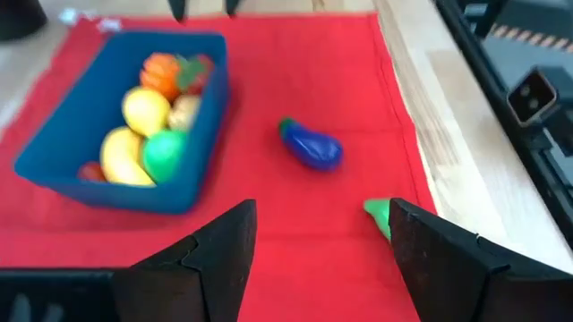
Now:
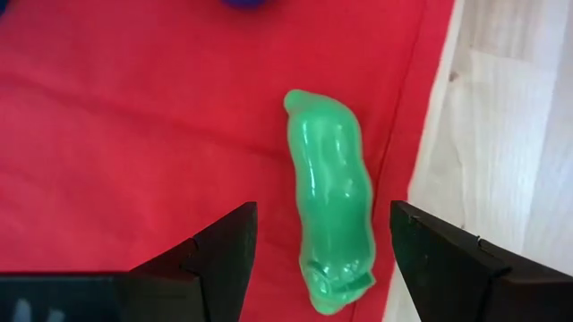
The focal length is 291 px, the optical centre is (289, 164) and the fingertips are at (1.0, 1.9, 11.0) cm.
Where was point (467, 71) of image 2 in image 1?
[439, 174]
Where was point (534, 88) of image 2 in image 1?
[471, 175]
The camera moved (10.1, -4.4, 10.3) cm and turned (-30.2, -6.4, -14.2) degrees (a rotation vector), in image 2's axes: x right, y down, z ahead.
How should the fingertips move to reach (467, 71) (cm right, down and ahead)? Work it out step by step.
Match in image 1: (439, 174)
Lens distortion: small
Without the rotation = (439, 174) rotated by (30.2, 6.4, 14.2) degrees = (513, 55)
Disparity in x = 513 - 467 = 46 px
Pixels from centre = 513 - 289 = 224 px
Depth = (focal length * move right - pixels from centre * move ahead) / disparity = (291 * 10.1 - 224 * 10.3) / 46 = (2939.1 - 2307.2) / 46 = 631.9 / 46 = 13.7 cm
Right of the camera = (x - centre x) * depth / focal length = (467 - 289) * 13.7 / 291 = 8.4 cm
Down from the camera = (y - centre y) * depth / focal length = (71 - 164) * 13.7 / 291 = -4.4 cm
Offset = (right, down, depth) - fingertips = (8.4, -4.4, 13.7) - (1.0, 1.9, 11.0) = (7.4, -6.3, 2.7) cm
Would closing now pinch that exact spot? no
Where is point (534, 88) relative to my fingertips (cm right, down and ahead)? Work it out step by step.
Match in image 1: (471, 175)
Lens distortion: small, but the shift is too small to rely on once the turn is undone
Depth by eye ~ 13.0 cm
Right of the camera ~ 11.1 cm
Down from the camera ~ -3.5 cm
Offset = (right, down, depth) - fingertips = (11.1, -3.5, 13.0) - (1.0, 1.9, 11.0) = (10.1, -5.4, 2.0) cm
Would closing now pinch that exact spot? no
